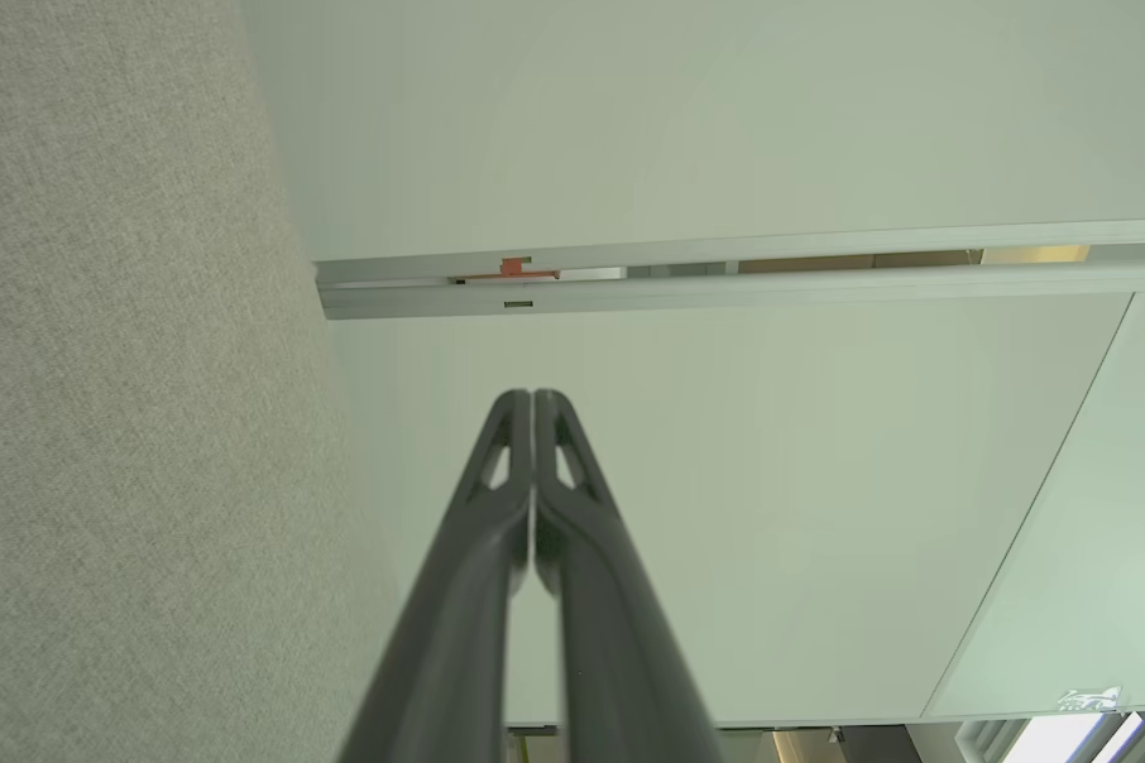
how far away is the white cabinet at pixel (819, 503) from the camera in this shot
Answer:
approximately 90.8 centimetres
